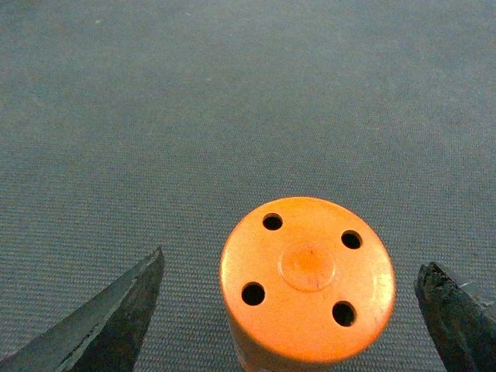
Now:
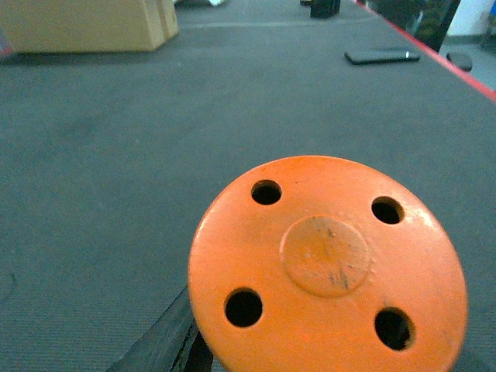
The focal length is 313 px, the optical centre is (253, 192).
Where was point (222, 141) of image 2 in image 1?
[220, 30]
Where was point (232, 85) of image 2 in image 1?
out of view
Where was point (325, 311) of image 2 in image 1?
moved
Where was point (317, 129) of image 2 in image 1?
[350, 23]
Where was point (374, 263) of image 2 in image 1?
moved
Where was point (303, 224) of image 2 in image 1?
moved
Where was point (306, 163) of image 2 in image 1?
moved
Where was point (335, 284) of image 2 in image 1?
moved
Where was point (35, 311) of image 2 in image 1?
out of view
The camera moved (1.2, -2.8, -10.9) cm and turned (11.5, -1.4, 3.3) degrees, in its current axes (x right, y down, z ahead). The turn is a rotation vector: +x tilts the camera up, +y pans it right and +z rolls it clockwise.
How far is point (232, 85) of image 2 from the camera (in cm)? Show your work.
Match in image 1: out of view, so can't triangulate
Depth ≈ 69.1 cm
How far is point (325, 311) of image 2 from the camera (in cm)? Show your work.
Match in image 1: it moved, so can't triangulate
Depth ≈ 6.7 cm
